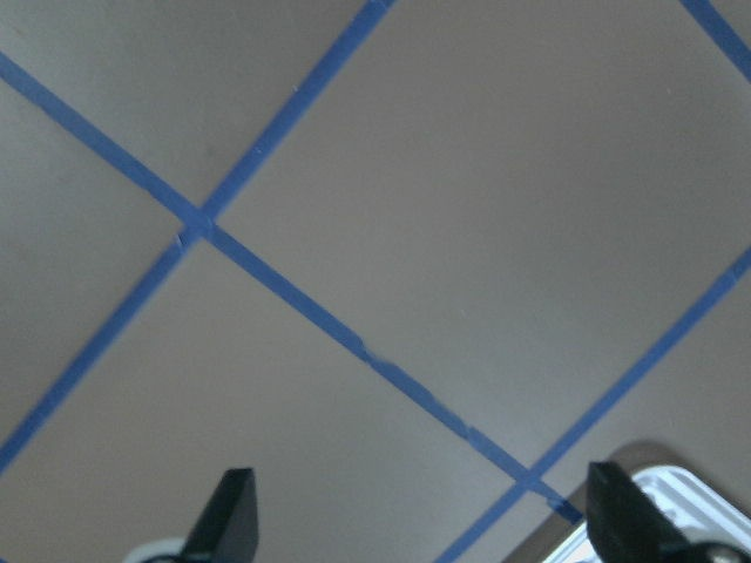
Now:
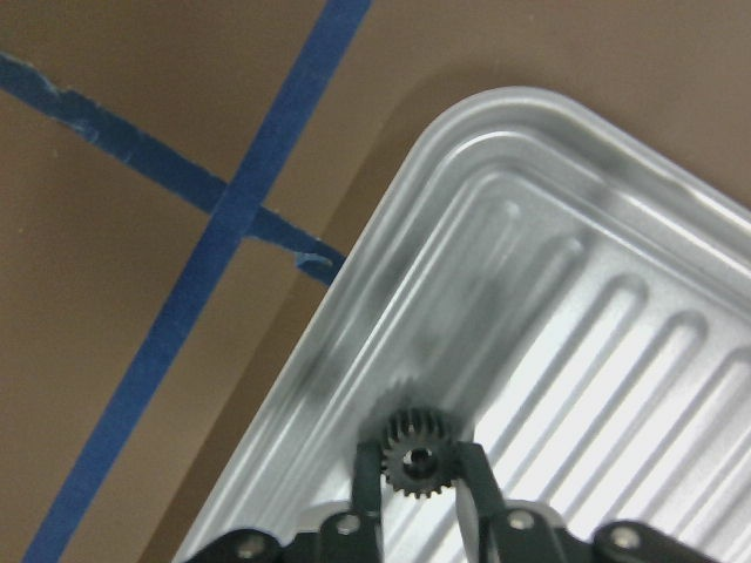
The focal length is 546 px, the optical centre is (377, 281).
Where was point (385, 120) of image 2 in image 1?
[603, 452]
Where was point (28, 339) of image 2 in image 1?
[417, 523]
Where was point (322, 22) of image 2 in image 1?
[587, 413]
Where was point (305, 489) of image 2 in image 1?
out of view
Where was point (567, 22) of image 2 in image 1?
[686, 424]
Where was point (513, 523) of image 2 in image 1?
on the gripper
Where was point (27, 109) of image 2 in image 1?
[448, 430]
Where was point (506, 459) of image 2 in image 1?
out of view
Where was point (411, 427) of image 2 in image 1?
out of view
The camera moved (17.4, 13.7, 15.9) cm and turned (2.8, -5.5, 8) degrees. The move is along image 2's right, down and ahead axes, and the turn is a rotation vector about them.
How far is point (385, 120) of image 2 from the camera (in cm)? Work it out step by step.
In image 1: (603, 452)
Lens distortion: small
Without the rotation = (603, 452) rotated by (-2.8, 5.5, -8) degrees = (697, 452)
Disparity in y = 452 - 120 = 332 px
Pixels from centre = 452 - 281 = 171 px
Depth = (focal length * move down - pixels from centre * move ahead) / disparity = (546 * 13.7 - 171 * 15.9) / 332 = (7480.2 - 2718.9) / 332 = 4761.3 / 332 = 14.3 cm
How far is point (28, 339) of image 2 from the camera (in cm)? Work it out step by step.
In image 1: (417, 523)
Lens distortion: small
Without the rotation = (417, 523) rotated by (-2.8, 5.5, -8) degrees = (508, 547)
Disparity in x = 508 - 28 = 480 px
Pixels from centre = 508 - 377 = 131 px
Depth = (focal length * move right - pixels from centre * move ahead) / disparity = (546 * 17.4 - 131 * 15.9) / 480 = (9500.4 - 2082.9) / 480 = 7417.5 / 480 = 15.5 cm
